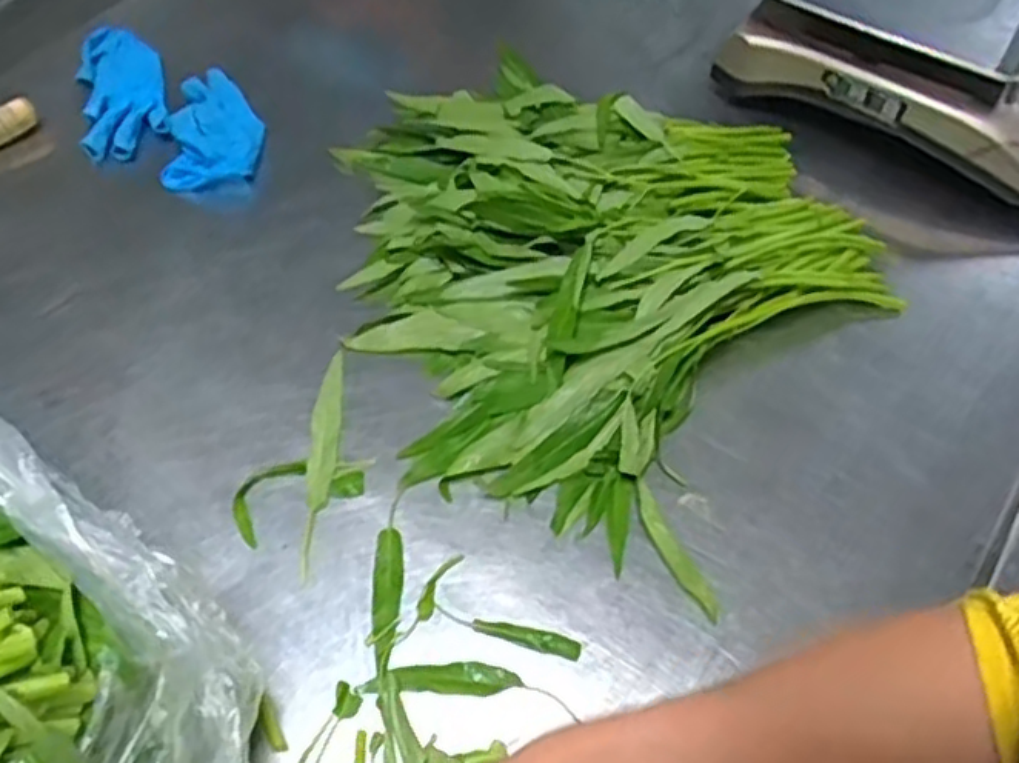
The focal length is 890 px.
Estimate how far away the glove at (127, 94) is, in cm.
84.6
